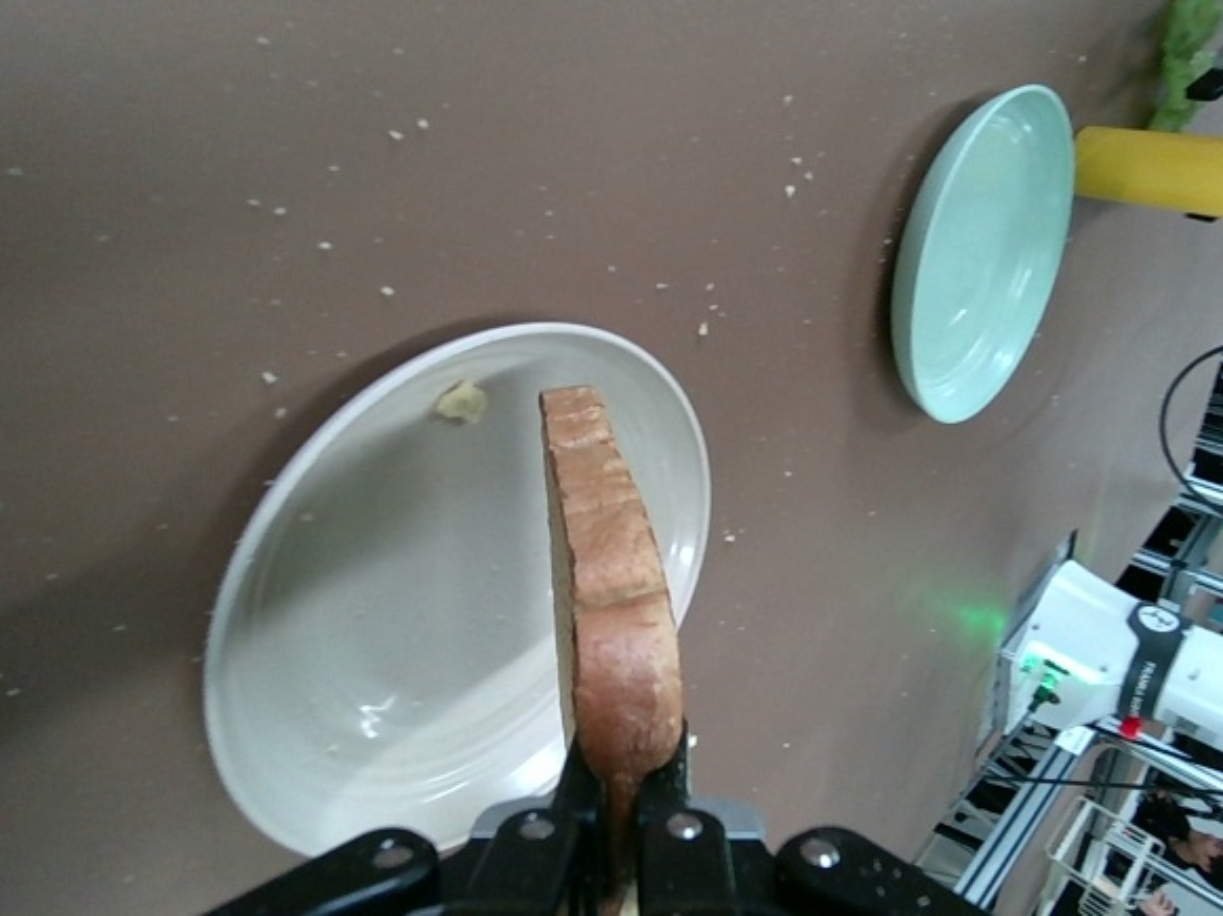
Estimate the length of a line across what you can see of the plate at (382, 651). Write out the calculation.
Actual size ≈ 19.5 cm
Edges: (261, 827), (637, 346)
Size in pixels = √((637 − 261)² + (827 − 346)²) = 611 px
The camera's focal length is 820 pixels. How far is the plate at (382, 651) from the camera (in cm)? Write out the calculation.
Distance = focal length × actual size ÷ size in pixels = 820 × 19.5 ÷ 611 = 26.2 cm
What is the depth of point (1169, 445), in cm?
125.0
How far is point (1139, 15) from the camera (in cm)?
60.0
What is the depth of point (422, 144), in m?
0.238
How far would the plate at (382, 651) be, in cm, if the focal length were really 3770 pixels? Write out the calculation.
Distance = focal length × actual size ÷ size in pixels = 3770 × 19.5 ÷ 611 = 120.3 cm
